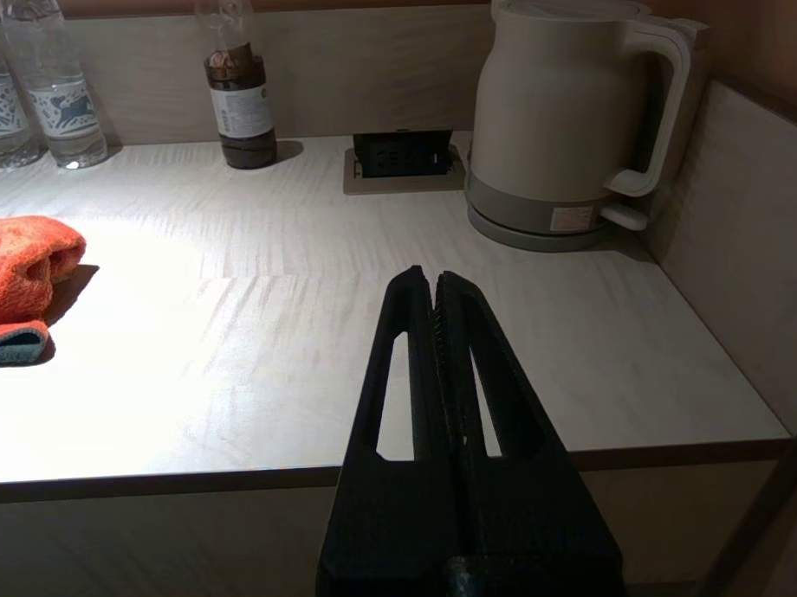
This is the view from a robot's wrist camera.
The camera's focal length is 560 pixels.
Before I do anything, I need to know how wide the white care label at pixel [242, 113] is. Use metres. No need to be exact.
In reality, the white care label at pixel [242, 113] is 0.06 m wide.
